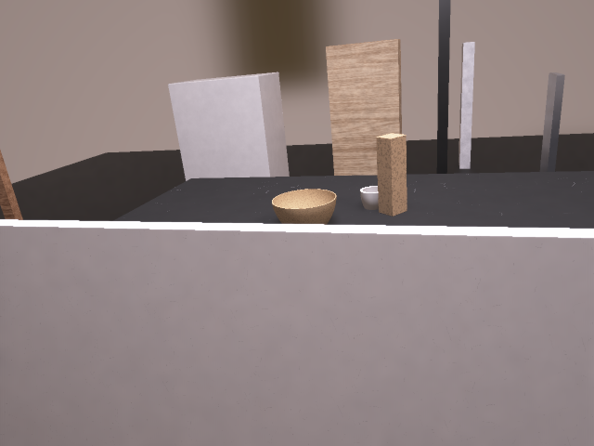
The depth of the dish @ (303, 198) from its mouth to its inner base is 5.3cm.
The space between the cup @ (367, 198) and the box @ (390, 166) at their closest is 0.8cm.
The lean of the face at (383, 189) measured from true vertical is 0 deg.
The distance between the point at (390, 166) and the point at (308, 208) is 18.1cm.
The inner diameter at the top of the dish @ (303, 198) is 12.3cm.
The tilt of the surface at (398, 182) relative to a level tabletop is 90 deg.
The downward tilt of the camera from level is 20 deg.
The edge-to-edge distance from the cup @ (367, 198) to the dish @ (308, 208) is 7.4cm.
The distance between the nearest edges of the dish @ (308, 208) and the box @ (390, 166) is 9.0cm.
